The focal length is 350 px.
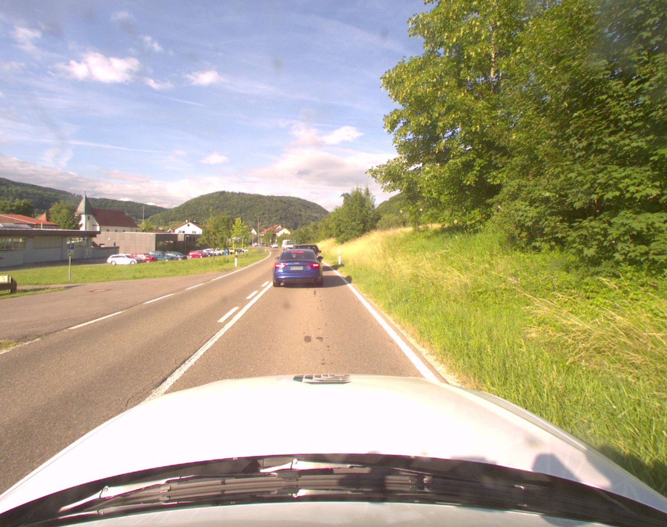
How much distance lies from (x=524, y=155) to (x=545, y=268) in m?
2.98

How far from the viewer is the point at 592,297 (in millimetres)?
6985

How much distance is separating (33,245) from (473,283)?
200 feet

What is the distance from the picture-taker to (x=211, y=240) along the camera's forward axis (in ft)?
152

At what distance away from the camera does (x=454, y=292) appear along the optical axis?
8660 mm

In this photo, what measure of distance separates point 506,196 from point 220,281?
11.1m

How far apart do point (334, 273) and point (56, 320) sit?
13082 mm

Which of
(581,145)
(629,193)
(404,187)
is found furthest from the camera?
(404,187)

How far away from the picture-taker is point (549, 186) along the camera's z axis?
800 centimetres

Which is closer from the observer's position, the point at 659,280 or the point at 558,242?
the point at 659,280

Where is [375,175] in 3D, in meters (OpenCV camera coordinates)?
(1.94, -4.09, 16.23)

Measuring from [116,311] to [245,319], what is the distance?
350 cm

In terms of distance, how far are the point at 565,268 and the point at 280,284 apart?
8.77 metres

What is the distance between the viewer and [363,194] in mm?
45834

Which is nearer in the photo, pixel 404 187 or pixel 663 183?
pixel 663 183

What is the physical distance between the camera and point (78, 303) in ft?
32.8

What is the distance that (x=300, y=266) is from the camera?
1197 cm

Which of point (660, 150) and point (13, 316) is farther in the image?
point (13, 316)

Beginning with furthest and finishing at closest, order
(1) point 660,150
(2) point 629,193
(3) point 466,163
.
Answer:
(3) point 466,163 → (2) point 629,193 → (1) point 660,150

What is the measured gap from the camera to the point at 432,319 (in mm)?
5848

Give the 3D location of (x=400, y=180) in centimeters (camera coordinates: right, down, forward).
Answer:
(289, -359, 1519)

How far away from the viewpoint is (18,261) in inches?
1735

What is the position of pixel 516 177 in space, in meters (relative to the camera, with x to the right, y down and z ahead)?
(5.06, -2.36, 9.76)
